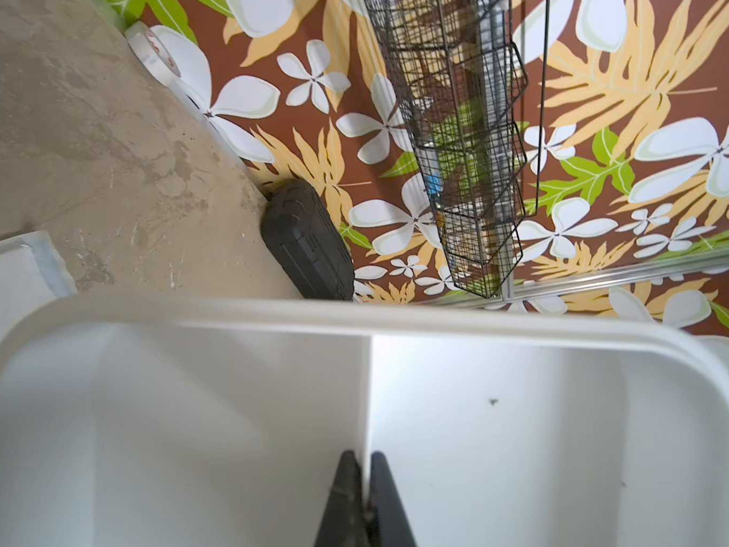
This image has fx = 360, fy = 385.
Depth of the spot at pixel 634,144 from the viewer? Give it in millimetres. 580 millimetres or so.
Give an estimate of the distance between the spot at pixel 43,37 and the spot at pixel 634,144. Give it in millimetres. About 765 millimetres apart.
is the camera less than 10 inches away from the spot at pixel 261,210 no
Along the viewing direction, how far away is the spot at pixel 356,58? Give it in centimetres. 46.8 centimetres.
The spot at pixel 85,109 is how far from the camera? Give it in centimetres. The camera is 33.6 centimetres from the spot at pixel 85,109.
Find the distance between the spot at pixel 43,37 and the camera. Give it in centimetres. I'd estimate 31.1 centimetres.
